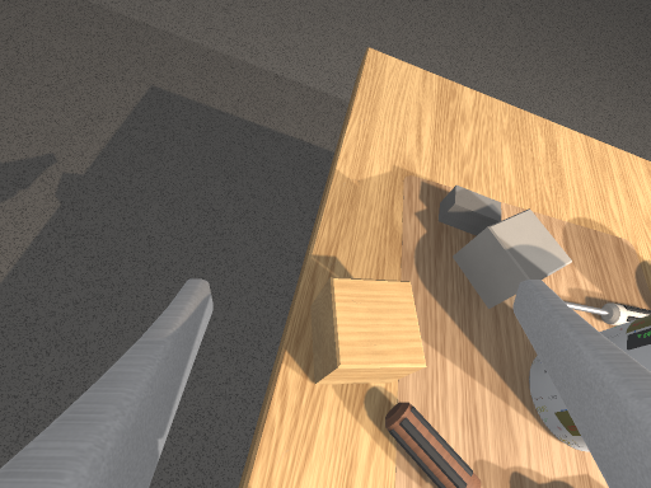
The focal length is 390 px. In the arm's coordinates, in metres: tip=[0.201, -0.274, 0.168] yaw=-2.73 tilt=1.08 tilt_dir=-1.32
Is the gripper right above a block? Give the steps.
Block: pixel (365, 332)
Spot straight below the gripper: (291, 370)
Error right in the image ≈ 0.029 m
Error up in the image ≈ 0.011 m
Image right, in the arm's axes = (cos(yaw), sin(yaw)) = (cos(-2.73), sin(-2.73)) = (-0.916, -0.400)
Image up, in the arm's axes = (-sin(yaw), cos(yaw)) = (0.400, -0.916)
Move = error right * image right + error up * image up = 0.029 * (-0.916, -0.400) + 0.011 * (0.400, -0.916) = (-0.022, -0.022) m
New position = tip + move = (0.201, -0.274) + (-0.022, -0.022) = (0.179, -0.296) m
Distance to move = sqrt((-0.022)^2 + (-0.022)^2) = 0.031 m
Lined up (within 0.02 m)? 0.031 >= 0.02, so no
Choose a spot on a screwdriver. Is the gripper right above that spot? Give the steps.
Screwdriver: pixel (613, 311)
Spot straight below the gripper: (291, 370)
Error right in the image ≈ 0.247 m
Error up in the image ≈ 0.057 m
Image right, in the arm's axes = (cos(yaw), sin(yaw)) = (cos(-2.73), sin(-2.73)) = (-0.916, -0.400)
Image up, in the arm's axes = (-sin(yaw), cos(yaw)) = (0.400, -0.916)
Move = error right * image right + error up * image up = 0.247 * (-0.916, -0.400) + 0.057 * (0.400, -0.916) = (-0.203, -0.151) m
New position = tip + move = (0.201, -0.274) + (-0.203, -0.151) = (-0.002, -0.425) m
Distance to move = sqrt((-0.203)^2 + (-0.151)^2) = 0.253 m
Lined up (within 0.02 m)? 0.253 >= 0.02, so no
